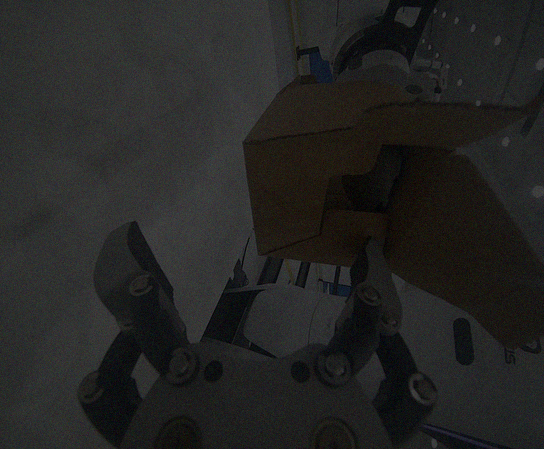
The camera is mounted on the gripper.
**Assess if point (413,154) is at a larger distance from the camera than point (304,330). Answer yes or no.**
no

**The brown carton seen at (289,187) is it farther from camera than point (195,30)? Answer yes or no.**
no

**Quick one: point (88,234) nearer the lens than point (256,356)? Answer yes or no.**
yes

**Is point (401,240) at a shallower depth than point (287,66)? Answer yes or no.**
yes

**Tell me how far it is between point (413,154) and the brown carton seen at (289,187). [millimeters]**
61 mm

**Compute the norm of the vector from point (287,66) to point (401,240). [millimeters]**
2792 mm

